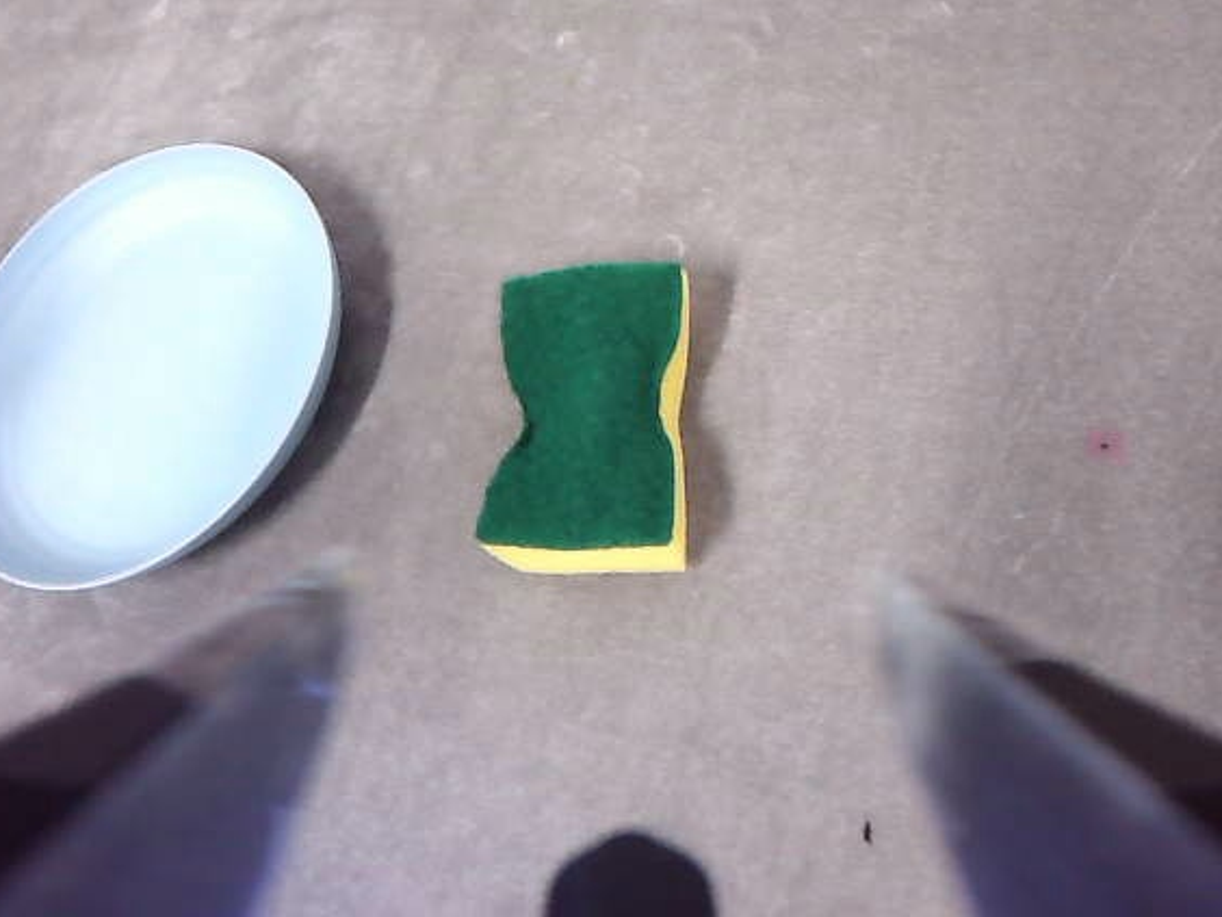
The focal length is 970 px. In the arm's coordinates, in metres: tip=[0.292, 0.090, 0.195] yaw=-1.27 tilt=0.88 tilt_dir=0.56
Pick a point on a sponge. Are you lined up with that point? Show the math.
Sponge: pixel (586, 493)
Going straight down, the gripper lands at: (792, 754)
Error right in the picture ≈ -0.054 m
Error up in the picture ≈ 0.073 m
Picture right, in the arm's axes = (cos(yaw), sin(yaw)) = (cos(-1.27), sin(-1.27)) = (0.296, -0.955)
Picture up, in the arm's axes = (-sin(yaw), cos(yaw)) = (0.955, 0.296)
Move = error right · picture right + error up · picture up = -0.054 · (0.296, -0.955) + 0.073 · (0.955, 0.296) = (0.054, 0.073) m
New position = tip + move = (0.292, 0.090) + (0.054, 0.073) = (0.346, 0.163) m
Distance to move = √(0.054² + 0.073²) = 0.091 m
Lined up (within 0.02 m)? 0.091 ≥ 0.02, so no
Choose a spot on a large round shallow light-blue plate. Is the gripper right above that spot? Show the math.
Large round shallow light-blue plate: pixel (144, 354)
Going straight down, the gripper lands at: (792, 754)
Error right in the picture ≈ -0.270 m
Error up in the picture ≈ 0.172 m
Picture right, in the arm's axes = (cos(yaw), sin(yaw)) = (cos(-1.27), sin(-1.27)) = (0.296, -0.955)
Picture up, in the arm's axes = (-sin(yaw), cos(yaw)) = (0.955, 0.296)
Move = error right · picture right + error up · picture up = -0.270 · (0.296, -0.955) + 0.172 · (0.955, 0.296) = (0.084, 0.309) m
New position = tip + move = (0.292, 0.090) + (0.084, 0.309) = (0.376, 0.399) m
Distance to move = √(0.084² + 0.309²) = 0.320 m
Lined up (within 0.02 m)? 0.320 ≥ 0.02, so no
